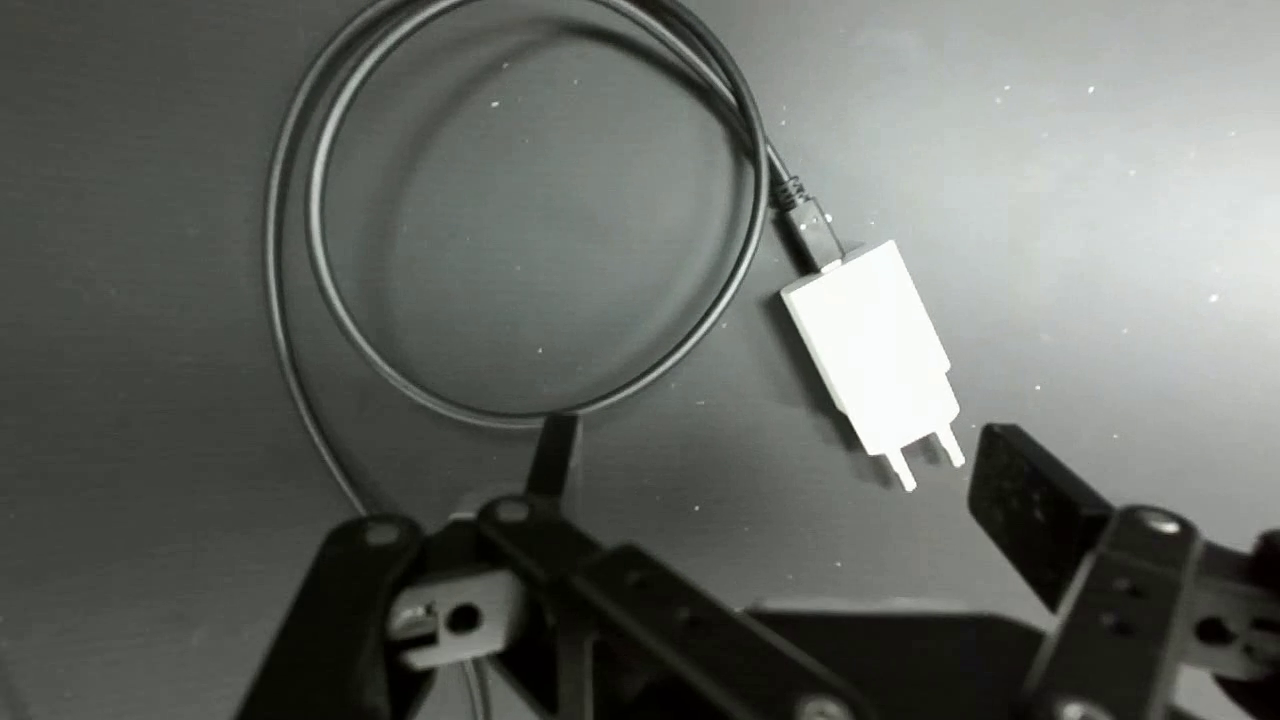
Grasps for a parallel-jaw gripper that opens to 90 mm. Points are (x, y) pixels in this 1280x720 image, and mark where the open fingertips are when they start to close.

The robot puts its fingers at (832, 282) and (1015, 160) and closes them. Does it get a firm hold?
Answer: No

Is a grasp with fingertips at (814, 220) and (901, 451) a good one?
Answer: Yes

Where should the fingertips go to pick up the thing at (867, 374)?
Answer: [[782, 372], [937, 290]]

